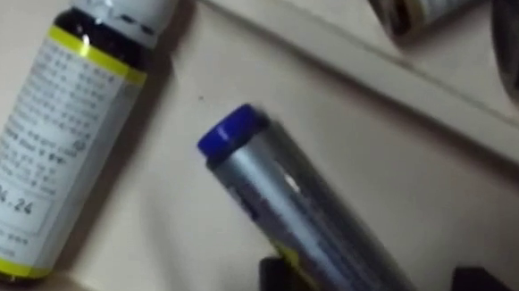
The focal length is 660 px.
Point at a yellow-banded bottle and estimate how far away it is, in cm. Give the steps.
Pixel: (50, 137)
Edges: (17, 96), (114, 142)
Size in pixels = sqrt((114 - 17)**2 + (142 - 96)**2) = 107 px
True size ~ 2.3 cm
Distance from the camera = focal length * true size / size in pixels = 660 * 2.3 / 107 = 14.2 cm
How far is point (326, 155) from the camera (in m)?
0.162
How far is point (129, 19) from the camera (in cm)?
14.1
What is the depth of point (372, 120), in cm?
15.9
